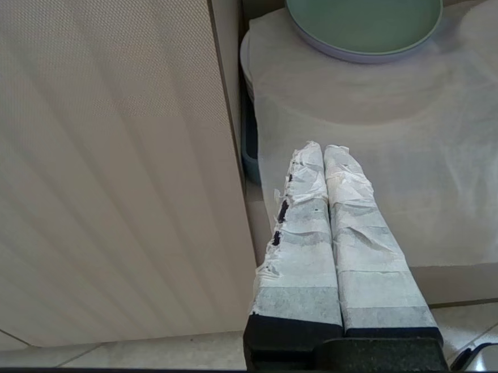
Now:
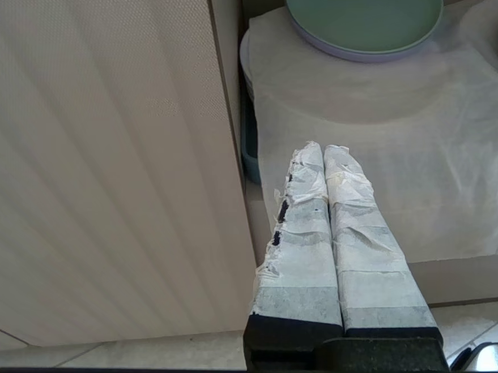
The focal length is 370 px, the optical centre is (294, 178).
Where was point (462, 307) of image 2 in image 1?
[462, 308]
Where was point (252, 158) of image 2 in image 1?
[252, 159]
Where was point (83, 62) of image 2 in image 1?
[84, 64]
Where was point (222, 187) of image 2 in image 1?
[223, 188]
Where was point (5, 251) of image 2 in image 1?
[6, 252]
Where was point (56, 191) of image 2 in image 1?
[57, 192]
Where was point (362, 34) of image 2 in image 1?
[362, 36]
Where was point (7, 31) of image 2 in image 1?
[8, 34]
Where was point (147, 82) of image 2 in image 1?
[147, 84]
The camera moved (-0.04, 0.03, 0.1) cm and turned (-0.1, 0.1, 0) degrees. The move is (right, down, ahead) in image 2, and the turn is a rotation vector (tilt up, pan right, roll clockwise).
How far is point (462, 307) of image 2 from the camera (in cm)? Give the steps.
In image 1: (462, 308)
Lens distortion: small
Without the rotation = (462, 308) rotated by (0.1, -0.1, 0) degrees = (461, 307)
Parallax in x = 461 - 462 = -1 px, too small to triangulate
Depth ~ 72.7 cm
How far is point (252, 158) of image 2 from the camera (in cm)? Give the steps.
In image 1: (252, 159)
Lens distortion: small
Without the rotation = (252, 159) rotated by (0.1, -0.1, 0) degrees = (251, 158)
Parallax in x = 251 - 252 = -1 px, too small to triangulate
Depth ~ 35.9 cm
